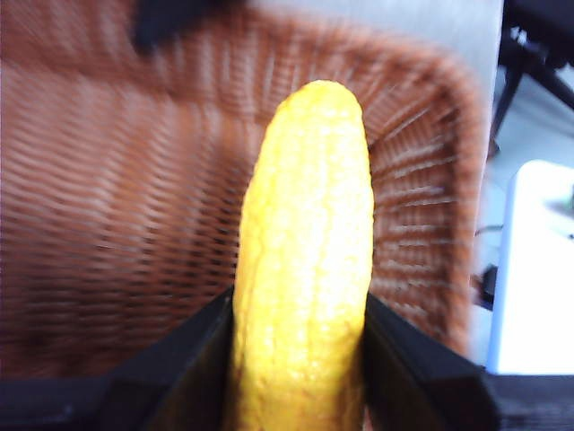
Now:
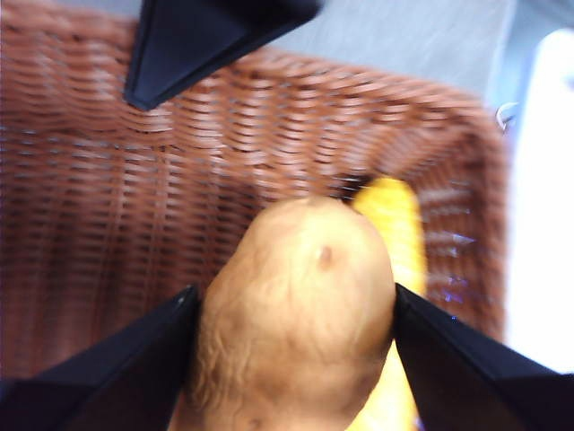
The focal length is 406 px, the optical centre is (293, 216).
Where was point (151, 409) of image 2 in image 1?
on the gripper
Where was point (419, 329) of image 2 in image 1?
on the gripper
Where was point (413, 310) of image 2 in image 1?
on the gripper
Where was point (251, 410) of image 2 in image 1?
out of view
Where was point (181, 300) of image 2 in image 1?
on the gripper
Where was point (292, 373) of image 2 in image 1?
out of view
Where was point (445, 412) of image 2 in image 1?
on the gripper
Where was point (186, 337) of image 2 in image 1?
on the gripper
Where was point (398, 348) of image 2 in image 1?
on the gripper
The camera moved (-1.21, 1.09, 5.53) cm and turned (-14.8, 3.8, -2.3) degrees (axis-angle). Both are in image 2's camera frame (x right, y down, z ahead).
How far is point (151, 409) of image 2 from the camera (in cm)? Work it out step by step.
Match in image 1: it moves with the camera, so can't triangulate
Depth by eye: about 9.8 cm
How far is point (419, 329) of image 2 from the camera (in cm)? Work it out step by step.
Match in image 1: it moves with the camera, so can't triangulate
Depth by eye: about 10.6 cm
